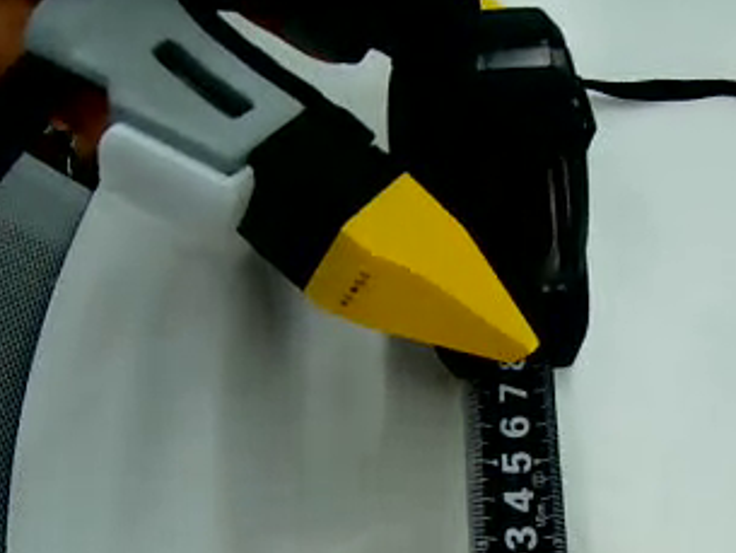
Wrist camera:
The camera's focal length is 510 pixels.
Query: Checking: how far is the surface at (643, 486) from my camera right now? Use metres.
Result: It's 0.110 m away.
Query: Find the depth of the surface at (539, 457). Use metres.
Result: 0.110 m or so.
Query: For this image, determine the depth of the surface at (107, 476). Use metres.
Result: Close to 0.182 m.
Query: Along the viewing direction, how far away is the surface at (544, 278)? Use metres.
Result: It's roughly 0.107 m from the lens.
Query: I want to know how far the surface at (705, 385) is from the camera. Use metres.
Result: It's 0.118 m away.
